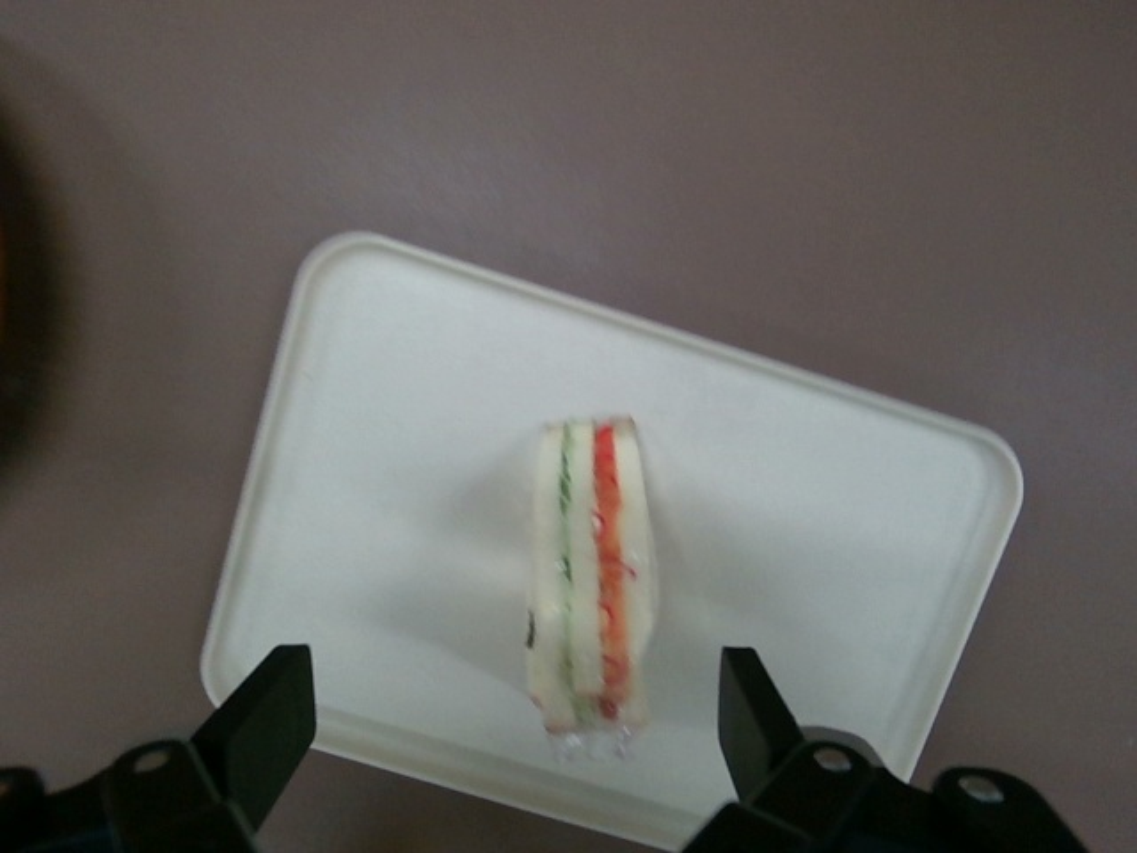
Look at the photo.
true width of the sandwich (cm): 6
longest side of the sandwich (cm): 15
nearer the camera, the cream tray or the sandwich: sandwich
